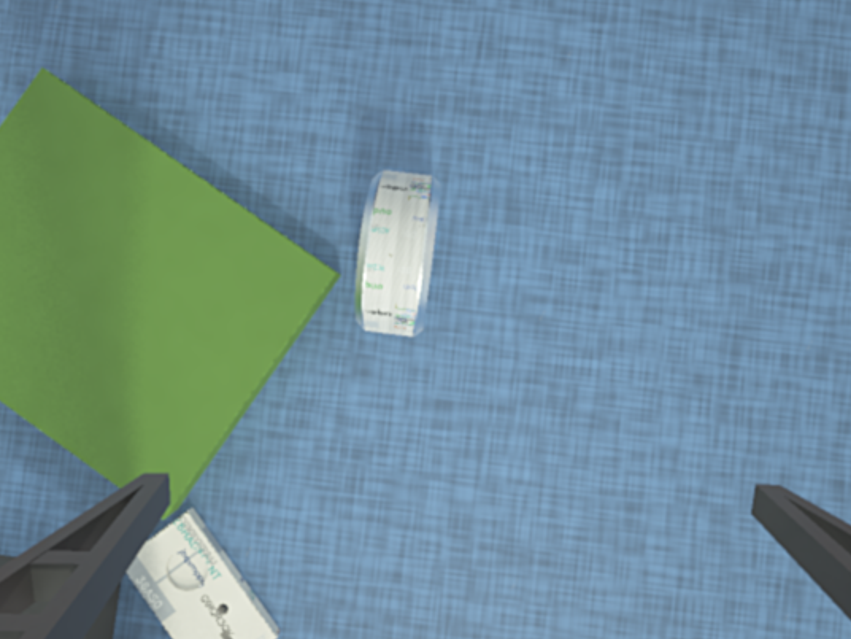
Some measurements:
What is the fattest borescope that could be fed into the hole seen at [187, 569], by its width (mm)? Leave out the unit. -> 25
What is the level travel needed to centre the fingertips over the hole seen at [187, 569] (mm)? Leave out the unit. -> 185
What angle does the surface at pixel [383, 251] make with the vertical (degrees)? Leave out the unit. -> 85
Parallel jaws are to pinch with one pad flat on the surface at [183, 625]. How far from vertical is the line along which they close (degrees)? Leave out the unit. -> 0
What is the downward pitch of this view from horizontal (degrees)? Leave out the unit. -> 90
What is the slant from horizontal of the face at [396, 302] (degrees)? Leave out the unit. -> 39
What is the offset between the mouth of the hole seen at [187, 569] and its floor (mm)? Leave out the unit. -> 4
